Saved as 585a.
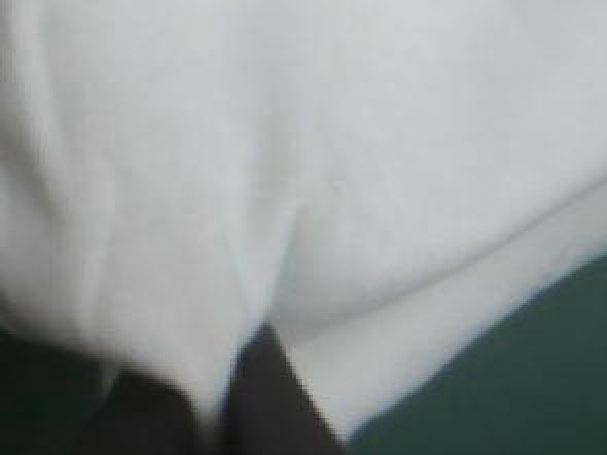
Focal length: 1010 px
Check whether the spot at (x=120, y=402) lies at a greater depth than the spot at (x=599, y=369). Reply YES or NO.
NO
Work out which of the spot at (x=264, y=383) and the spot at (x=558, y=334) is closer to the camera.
the spot at (x=264, y=383)
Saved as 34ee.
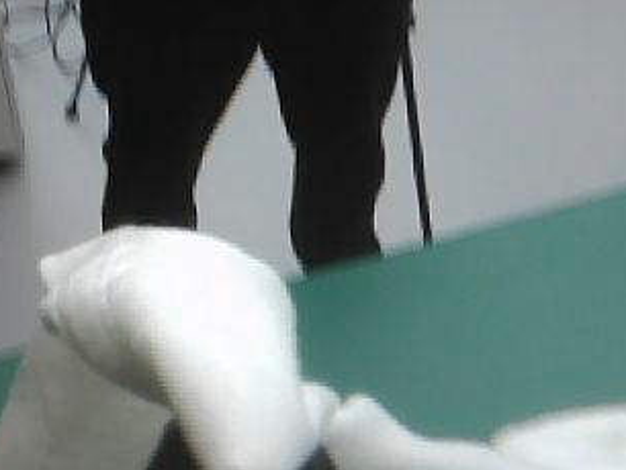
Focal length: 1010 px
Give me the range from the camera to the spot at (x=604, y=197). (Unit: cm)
87.0cm
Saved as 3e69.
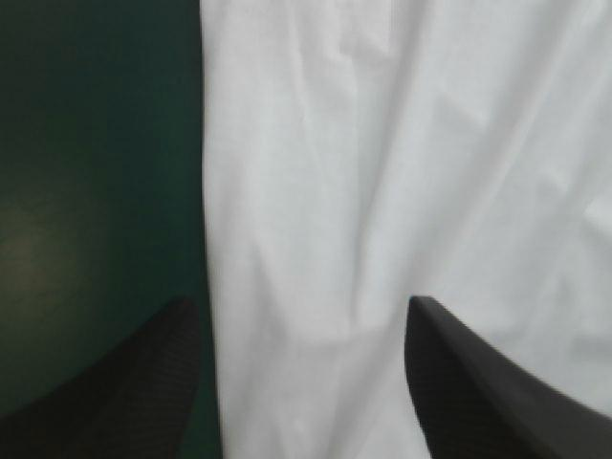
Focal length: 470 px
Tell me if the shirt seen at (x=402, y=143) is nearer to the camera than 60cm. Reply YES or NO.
YES
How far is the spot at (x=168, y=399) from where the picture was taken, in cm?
9.6cm
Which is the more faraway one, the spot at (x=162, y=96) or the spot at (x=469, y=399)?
the spot at (x=162, y=96)
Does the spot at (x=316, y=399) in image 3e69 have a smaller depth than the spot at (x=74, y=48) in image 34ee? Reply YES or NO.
YES
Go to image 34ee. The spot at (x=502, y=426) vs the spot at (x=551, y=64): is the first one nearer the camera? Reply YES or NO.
YES
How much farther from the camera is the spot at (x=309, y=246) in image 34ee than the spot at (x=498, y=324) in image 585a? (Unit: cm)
136.8cm
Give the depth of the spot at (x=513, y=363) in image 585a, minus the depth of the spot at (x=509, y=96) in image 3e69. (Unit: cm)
-4.6cm
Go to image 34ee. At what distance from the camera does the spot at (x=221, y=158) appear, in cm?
217.7cm
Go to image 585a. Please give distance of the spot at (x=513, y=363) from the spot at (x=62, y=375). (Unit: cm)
9.5cm
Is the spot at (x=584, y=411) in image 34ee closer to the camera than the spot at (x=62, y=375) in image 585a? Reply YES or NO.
NO
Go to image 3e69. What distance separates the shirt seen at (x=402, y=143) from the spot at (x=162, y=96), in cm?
13.2cm
